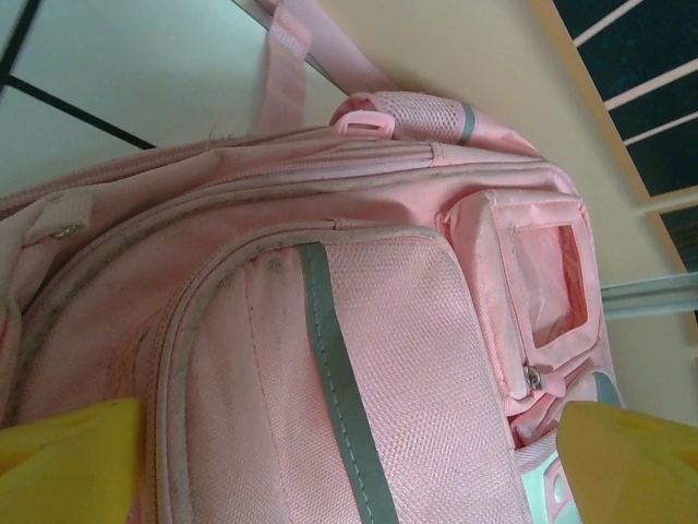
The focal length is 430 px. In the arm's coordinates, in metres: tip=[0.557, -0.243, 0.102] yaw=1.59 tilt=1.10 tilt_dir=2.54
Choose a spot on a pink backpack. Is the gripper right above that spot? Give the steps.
Pink backpack: at (236, 306)
Where the gripper would land: (266, 421)
Error right in the image ≈ -0.012 m
Error up in the image ≈ 0.028 m
Image right, in the arm's axes = (cos(yaw), sin(yaw)) = (cos(1.59), sin(1.59)) = (-0.019, 1.000)
Image up, in the arm's axes = (-sin(yaw), cos(yaw)) = (-1.000, -0.019)
Move = error right × image right + error up × image up = -0.012 × (-0.019, 1.000) + 0.028 × (-1.000, -0.019) = (-0.028, -0.013) m
Target = tip + move = (0.557, -0.243) + (-0.028, -0.013) = (0.529, -0.256) m
Distance to move = √((-0.028)² + (-0.013)²) = 0.031 m
Lined up (within 0.02 m)? 0.031 ≥ 0.02, so no
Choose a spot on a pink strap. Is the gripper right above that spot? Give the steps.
Pink strap: at (301, 30)
Where the gripper would land: (266, 421)
Error right in the image ≈ 0.044 m
Error up in the image ≈ 0.205 m
Image right, in the arm's axes = (cos(yaw), sin(yaw)) = (cos(1.59), sin(1.59)) = (-0.019, 1.000)
Image up, in the arm's axes = (-sin(yaw), cos(yaw)) = (-1.000, -0.019)
Move = error right × image right + error up × image up = 0.044 × (-0.019, 1.000) + 0.205 × (-1.000, -0.019) = (-0.206, 0.040) m
Target = tip + move = (0.557, -0.243) + (-0.206, 0.040) = (0.351, -0.203) m
Distance to move = √((-0.206)² + 0.040²) = 0.210 m
Lined up (within 0.02 m)? 0.210 ≥ 0.02, so no
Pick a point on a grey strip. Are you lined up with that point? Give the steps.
Grey strip: at (350, 420)
Where the gripper would land: (266, 421)
Error right in the image ≈ 0.027 m
Error up in the image ≈ 0.000 m
Image right, in the arm's axes = (cos(yaw), sin(yaw)) = (cos(1.59), sin(1.59)) = (-0.019, 1.000)
Image up, in the arm's axes = (-sin(yaw), cos(yaw)) = (-1.000, -0.019)
Move = error right × image right + error up × image up = 0.027 × (-0.019, 1.000) + 0.000 × (-1.000, -0.019) = (-0.001, 0.027) m
Target = tip + move = (0.557, -0.243) + (-0.001, 0.027) = (0.556, -0.216) m
Distance to move = √((-0.001)² + 0.027²) = 0.027 m
Lined up (within 0.02 m)? 0.027 ≥ 0.02, so no
